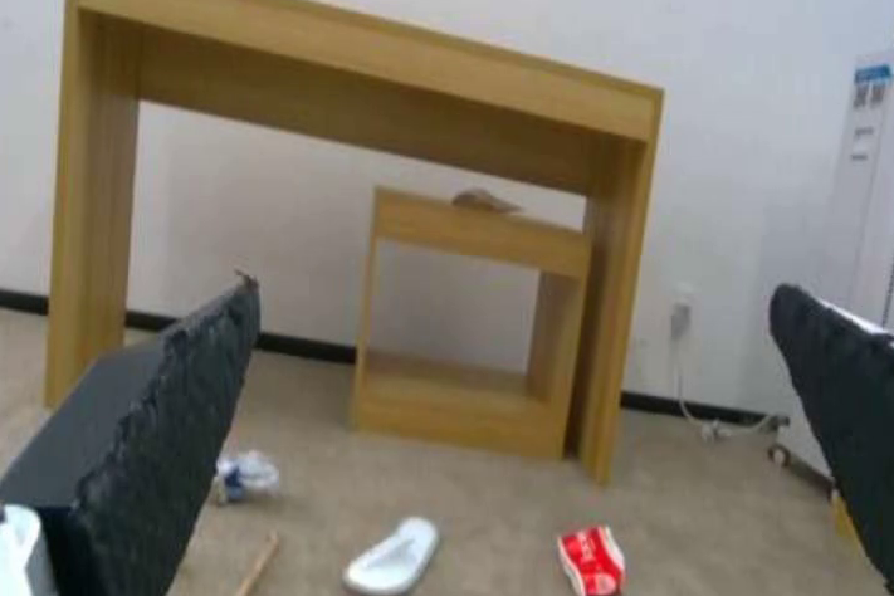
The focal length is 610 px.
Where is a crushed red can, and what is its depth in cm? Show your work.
Position in the image: (592, 558)
Edge pixels: (566, 573), (621, 554)
Apparent span = √((621 − 566)² + (573 − 554)²) = 58 px
Real span ≈ 10.8 cm
Depth = focal length × real span / apparent span = 610 × 10.8 / 58 = 113.6 cm
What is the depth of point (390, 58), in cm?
140.7
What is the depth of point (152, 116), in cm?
193.9
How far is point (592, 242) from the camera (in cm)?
175.2
